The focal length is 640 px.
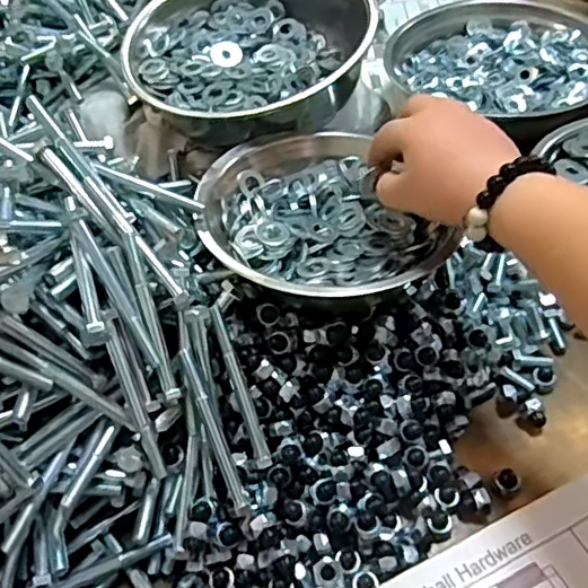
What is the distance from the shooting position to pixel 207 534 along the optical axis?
0.383 metres

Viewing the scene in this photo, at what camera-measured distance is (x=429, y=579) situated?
37.0 cm

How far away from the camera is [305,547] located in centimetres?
39.0

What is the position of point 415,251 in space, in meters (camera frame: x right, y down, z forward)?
(0.084, -0.030, 0.445)

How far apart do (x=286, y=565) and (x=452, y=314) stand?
20.5cm

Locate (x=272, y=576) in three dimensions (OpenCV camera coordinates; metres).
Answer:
(-0.013, 0.168, 0.383)

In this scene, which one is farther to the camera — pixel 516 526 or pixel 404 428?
pixel 404 428

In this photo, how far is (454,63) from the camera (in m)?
0.696

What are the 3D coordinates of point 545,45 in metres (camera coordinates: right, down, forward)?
(0.264, -0.261, 0.680)

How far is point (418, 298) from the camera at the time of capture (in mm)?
460

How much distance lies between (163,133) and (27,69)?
0.170 metres

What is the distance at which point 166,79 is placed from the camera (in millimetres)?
556

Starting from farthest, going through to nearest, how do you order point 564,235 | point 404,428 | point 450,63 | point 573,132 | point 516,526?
point 450,63 > point 573,132 > point 404,428 > point 516,526 > point 564,235

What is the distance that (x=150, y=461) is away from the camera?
1.260 feet

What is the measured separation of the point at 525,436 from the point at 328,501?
148mm

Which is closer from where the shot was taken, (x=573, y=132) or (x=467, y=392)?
(x=467, y=392)

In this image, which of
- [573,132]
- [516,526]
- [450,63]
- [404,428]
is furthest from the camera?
[450,63]

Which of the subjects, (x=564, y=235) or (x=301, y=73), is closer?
(x=564, y=235)

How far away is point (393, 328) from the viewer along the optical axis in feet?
1.472

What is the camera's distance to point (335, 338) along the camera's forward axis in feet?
1.394

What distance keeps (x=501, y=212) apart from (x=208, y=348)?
0.195 metres

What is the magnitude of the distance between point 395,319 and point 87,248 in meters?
0.214

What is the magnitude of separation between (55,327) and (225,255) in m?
0.112
